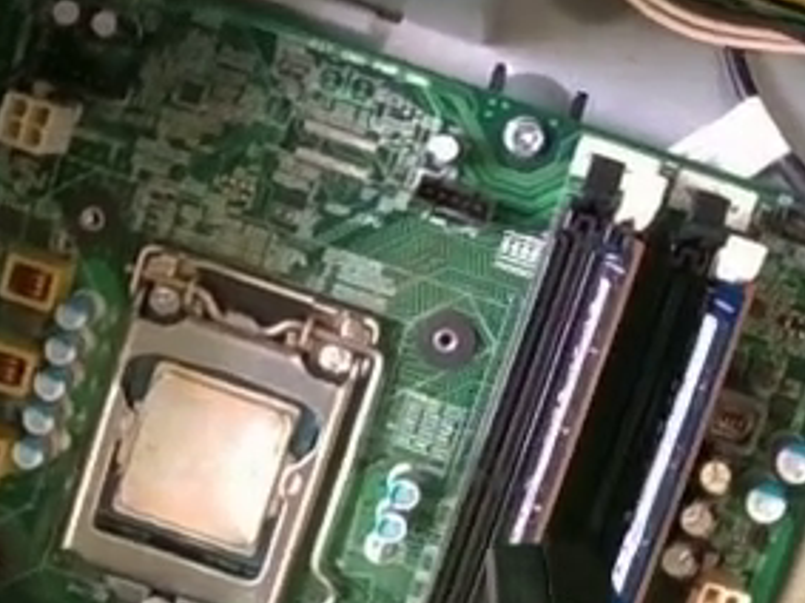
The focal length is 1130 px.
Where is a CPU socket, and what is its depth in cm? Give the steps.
Pixel: (246, 374)
Endpoints: (175, 592), (270, 282)
Size in pixels = sqrt((270 - 175)^2 + (592 - 282)^2) = 324 px
Physical size: about 6.6 cm
Depth = focal length * physical size / size in pixels = 1130 * 6.6 / 324 = 23.0 cm
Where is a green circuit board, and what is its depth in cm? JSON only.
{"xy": [260, 146], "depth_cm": 22.4}
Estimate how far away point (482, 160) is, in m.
0.224
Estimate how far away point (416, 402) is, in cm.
22.8
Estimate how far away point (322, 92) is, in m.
0.224
